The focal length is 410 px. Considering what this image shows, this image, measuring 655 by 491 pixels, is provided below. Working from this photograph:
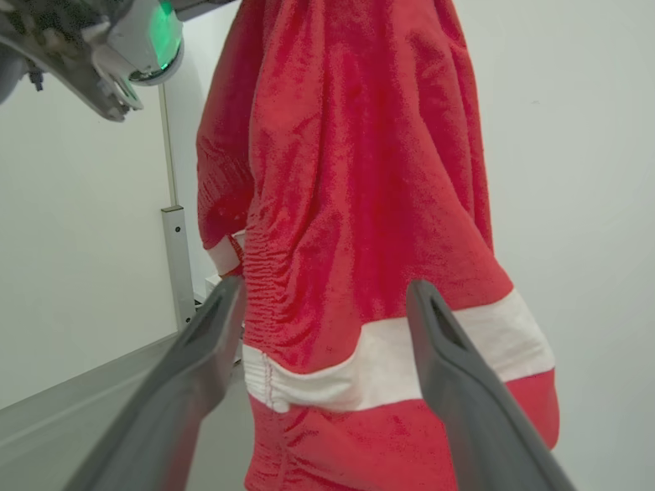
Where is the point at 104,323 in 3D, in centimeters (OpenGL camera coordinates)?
(-44.5, -15.6, -80.0)

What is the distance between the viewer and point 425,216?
0.480ft

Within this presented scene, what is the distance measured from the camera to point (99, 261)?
0.770m

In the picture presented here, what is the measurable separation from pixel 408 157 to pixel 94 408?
919 millimetres

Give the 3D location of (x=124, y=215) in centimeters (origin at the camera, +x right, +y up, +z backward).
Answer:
(-39.5, 5.7, -79.1)

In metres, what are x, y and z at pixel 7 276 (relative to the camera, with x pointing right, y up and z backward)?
(-0.526, -0.050, -0.657)

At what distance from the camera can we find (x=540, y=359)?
0.149m

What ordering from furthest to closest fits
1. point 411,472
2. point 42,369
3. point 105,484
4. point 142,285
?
point 142,285
point 42,369
point 411,472
point 105,484

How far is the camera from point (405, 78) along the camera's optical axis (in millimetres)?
146

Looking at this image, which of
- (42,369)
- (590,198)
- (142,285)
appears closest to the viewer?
(590,198)

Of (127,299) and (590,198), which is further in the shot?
(127,299)

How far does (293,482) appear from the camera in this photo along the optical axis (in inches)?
5.99

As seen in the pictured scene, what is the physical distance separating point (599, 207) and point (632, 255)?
6.8 cm

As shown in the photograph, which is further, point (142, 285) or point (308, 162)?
point (142, 285)

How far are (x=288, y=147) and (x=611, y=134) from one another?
0.470 m

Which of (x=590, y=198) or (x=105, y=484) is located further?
(x=590, y=198)

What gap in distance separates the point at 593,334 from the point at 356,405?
1.643ft

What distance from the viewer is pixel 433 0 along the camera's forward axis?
15.4cm

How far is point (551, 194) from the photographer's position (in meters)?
0.513

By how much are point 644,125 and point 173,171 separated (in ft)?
2.578

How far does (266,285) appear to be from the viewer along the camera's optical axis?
0.479 ft

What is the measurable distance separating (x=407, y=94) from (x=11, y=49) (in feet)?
0.410

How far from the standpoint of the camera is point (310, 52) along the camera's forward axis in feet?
0.476
